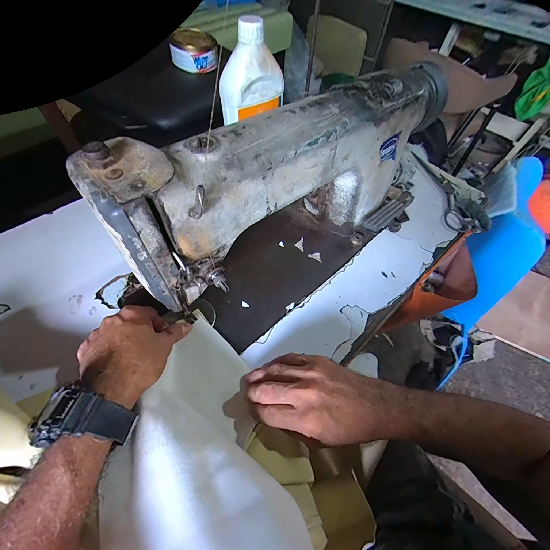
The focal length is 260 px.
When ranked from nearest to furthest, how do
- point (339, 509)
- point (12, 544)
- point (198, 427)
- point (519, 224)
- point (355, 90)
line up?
point (12, 544), point (198, 427), point (355, 90), point (339, 509), point (519, 224)

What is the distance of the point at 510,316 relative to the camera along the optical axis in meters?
1.21

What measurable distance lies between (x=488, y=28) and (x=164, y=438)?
2070 mm

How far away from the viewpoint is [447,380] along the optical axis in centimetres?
107.5

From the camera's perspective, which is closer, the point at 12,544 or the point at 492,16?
the point at 12,544

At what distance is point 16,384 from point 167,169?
1.119 ft

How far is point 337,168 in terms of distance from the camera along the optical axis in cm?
29.7

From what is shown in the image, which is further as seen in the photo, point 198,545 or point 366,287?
point 366,287

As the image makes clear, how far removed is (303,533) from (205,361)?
0.656 ft

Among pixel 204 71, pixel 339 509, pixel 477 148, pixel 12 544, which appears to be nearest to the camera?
pixel 12 544

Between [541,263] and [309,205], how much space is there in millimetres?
1720

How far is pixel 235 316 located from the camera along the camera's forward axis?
14.85 inches

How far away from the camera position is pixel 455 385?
41.85 inches

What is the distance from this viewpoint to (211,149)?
7.69 inches

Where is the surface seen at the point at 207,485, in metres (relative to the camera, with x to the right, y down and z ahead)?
(-0.054, 0.169, 0.207)

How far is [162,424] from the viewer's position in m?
0.24

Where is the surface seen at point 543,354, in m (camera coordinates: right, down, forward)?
(1.206, 0.355, 1.160)

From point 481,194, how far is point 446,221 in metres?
0.12

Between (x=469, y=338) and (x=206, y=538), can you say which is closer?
(x=206, y=538)

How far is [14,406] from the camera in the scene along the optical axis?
0.25m

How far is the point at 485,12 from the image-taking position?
1.39 meters

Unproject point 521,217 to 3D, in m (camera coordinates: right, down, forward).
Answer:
(0.802, -0.188, 0.839)

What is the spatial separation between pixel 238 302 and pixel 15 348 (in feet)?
0.96
